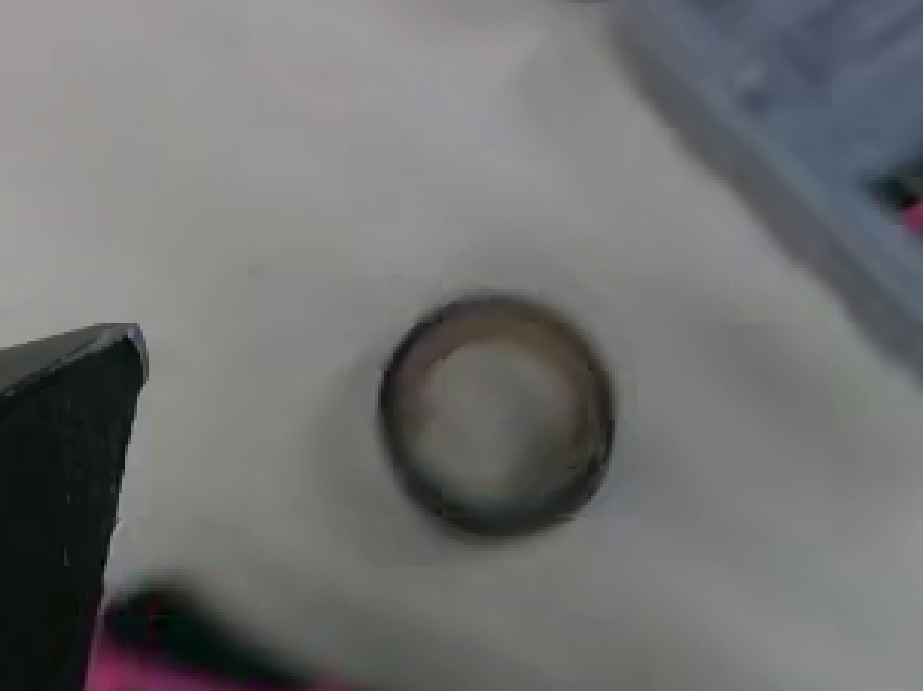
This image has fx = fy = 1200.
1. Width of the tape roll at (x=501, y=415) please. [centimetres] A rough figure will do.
4
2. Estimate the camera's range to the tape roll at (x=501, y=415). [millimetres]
220
